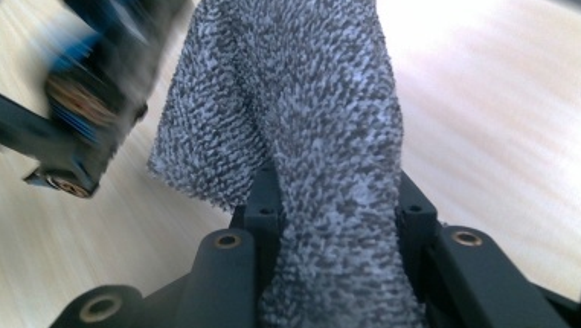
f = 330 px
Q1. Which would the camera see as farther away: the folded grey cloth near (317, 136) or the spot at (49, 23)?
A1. The spot at (49, 23) is further.

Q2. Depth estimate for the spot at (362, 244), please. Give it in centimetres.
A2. Depth: 6.6 centimetres.

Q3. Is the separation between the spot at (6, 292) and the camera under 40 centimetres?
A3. Yes

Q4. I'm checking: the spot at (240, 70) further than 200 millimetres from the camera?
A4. No

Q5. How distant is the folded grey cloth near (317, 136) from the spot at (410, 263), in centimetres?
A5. roughly 3.6 centimetres

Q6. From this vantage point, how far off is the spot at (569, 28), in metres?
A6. Its depth is about 0.298 metres.

